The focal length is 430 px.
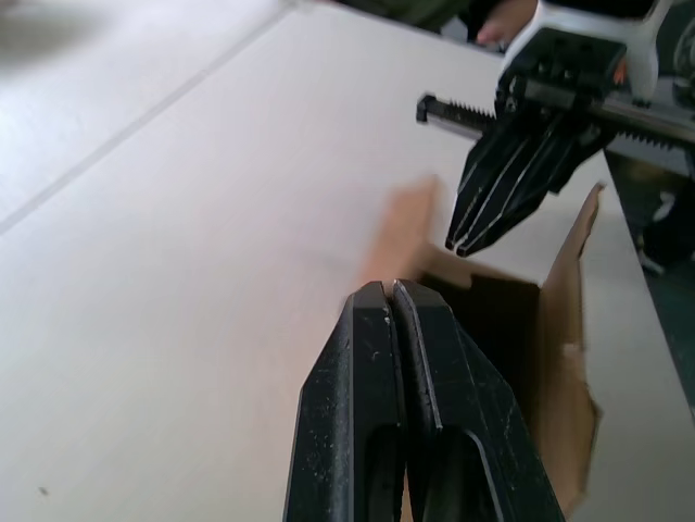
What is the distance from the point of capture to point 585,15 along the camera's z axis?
0.15 meters

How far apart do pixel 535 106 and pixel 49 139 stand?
250mm

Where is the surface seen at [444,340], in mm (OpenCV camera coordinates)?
(15, 13, 67)

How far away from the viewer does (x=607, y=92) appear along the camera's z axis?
0.15 metres

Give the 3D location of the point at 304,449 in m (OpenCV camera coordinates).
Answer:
(-0.006, 0.025, 0.056)

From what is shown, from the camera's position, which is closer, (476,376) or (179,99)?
(476,376)

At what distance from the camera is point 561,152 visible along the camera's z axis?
0.15 meters

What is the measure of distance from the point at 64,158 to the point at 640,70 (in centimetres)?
27.1

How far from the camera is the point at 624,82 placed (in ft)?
0.51

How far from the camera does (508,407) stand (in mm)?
60

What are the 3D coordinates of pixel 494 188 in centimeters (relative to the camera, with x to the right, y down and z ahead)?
(5.0, -2.4, 14.7)

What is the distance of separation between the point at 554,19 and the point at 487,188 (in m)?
0.07

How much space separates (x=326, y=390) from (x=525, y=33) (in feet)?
0.52

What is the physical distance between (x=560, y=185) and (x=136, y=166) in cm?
22.2

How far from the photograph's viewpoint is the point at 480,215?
14.4cm

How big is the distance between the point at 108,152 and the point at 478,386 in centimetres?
25.7

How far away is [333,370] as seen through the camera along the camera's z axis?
6.6cm

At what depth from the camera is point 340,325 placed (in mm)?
76

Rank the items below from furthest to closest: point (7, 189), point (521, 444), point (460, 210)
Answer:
point (7, 189), point (460, 210), point (521, 444)

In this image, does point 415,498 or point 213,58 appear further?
point 213,58

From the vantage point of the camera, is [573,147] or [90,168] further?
[90,168]

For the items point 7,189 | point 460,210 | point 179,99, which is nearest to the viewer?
point 460,210

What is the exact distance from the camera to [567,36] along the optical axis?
14.9 centimetres
